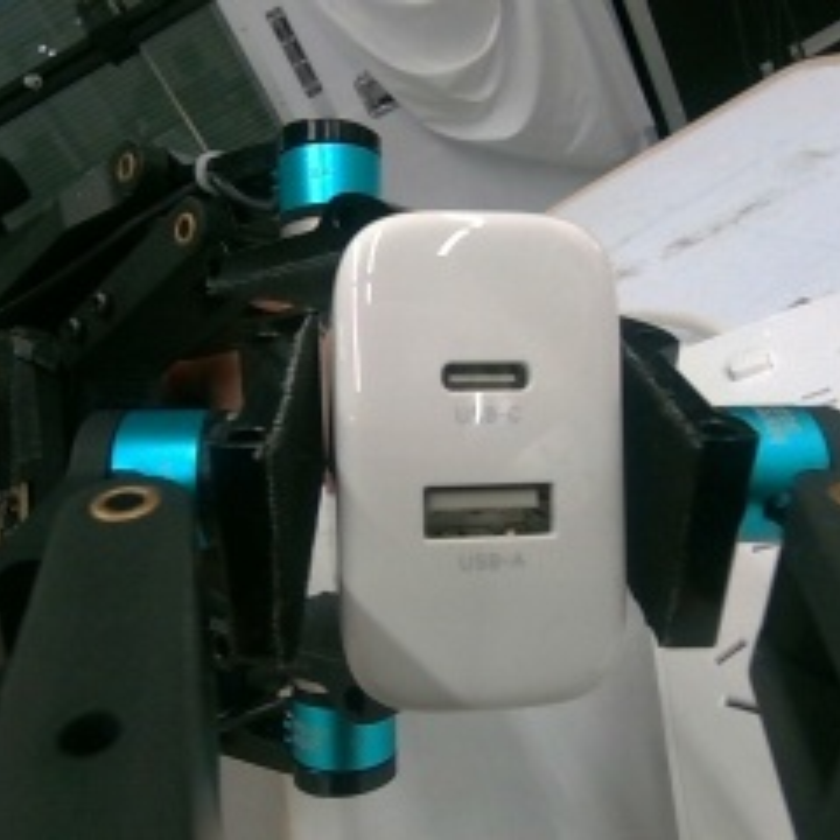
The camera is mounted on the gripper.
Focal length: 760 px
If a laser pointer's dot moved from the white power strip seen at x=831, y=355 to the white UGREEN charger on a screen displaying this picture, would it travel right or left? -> Left
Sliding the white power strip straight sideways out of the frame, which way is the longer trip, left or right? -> Left
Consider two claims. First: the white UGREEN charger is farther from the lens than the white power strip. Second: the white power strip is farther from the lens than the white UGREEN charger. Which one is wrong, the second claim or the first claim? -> The first claim
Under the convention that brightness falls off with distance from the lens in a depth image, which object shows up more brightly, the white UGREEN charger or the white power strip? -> The white UGREEN charger
